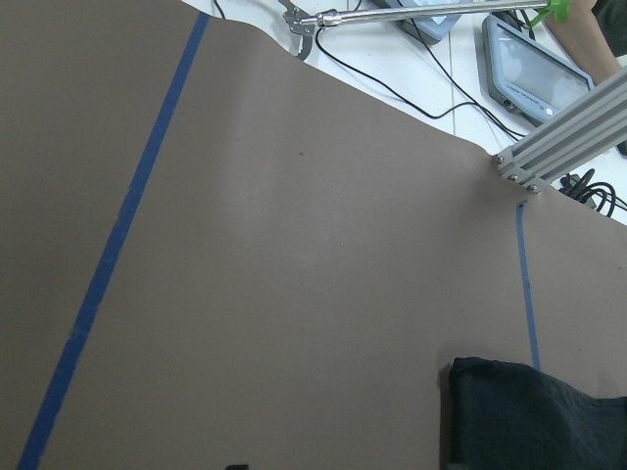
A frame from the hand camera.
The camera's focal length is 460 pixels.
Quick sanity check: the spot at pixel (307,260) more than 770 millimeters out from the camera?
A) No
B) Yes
A
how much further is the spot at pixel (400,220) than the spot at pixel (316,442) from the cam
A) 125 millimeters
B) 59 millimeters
A
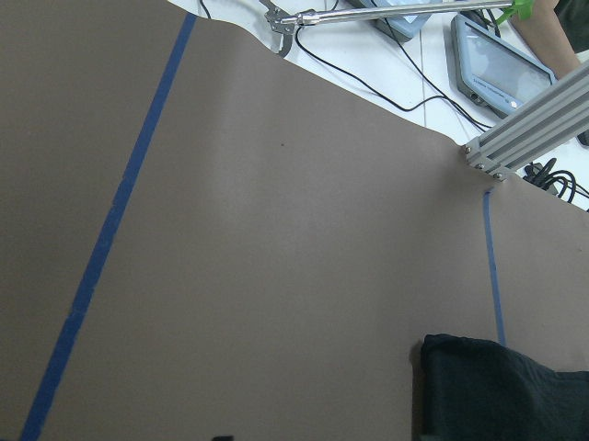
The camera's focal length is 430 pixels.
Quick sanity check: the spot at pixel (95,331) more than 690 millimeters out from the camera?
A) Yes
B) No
B
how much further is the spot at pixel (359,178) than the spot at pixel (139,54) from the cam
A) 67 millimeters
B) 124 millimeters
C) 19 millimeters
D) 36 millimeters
A
